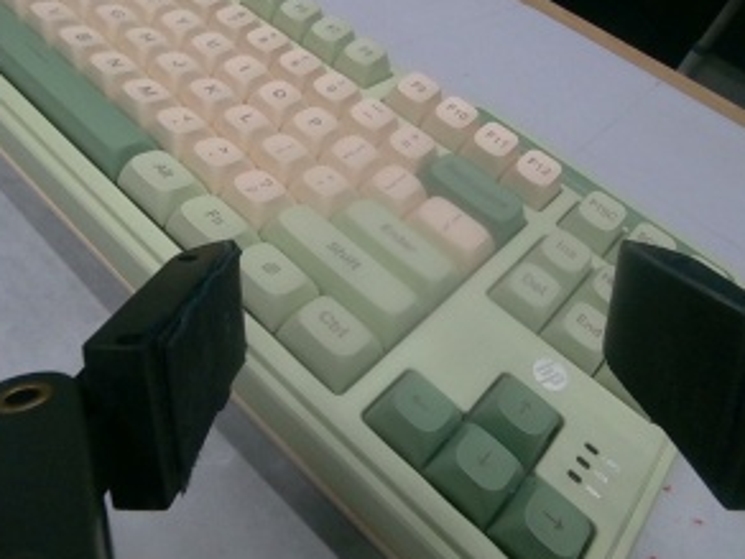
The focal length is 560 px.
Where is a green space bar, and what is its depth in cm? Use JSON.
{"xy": [65, 95], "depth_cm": 17.5}
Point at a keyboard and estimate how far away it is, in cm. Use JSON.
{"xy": [192, 105], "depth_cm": 19.0}
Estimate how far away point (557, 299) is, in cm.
16.7
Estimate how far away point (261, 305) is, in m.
0.14
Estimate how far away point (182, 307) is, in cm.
7.4
